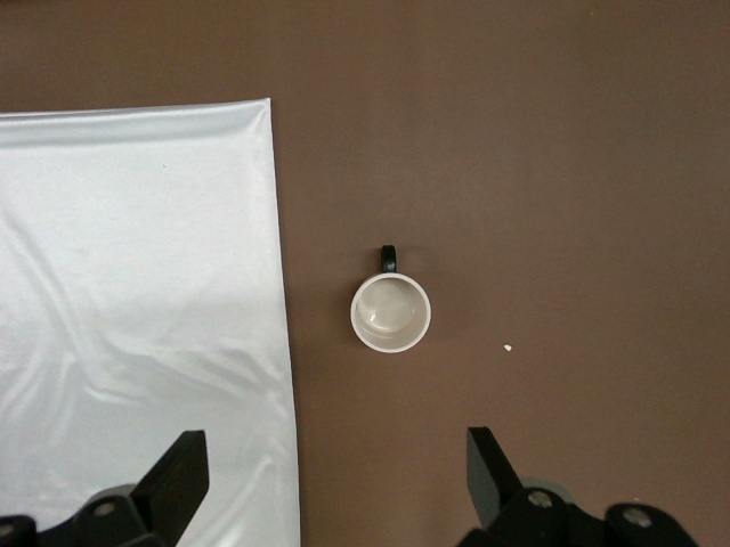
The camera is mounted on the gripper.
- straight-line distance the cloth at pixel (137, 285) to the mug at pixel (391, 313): 35.1cm.
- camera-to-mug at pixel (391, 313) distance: 60.8cm.
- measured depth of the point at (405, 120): 58.7cm.
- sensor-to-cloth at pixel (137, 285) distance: 60.1cm.
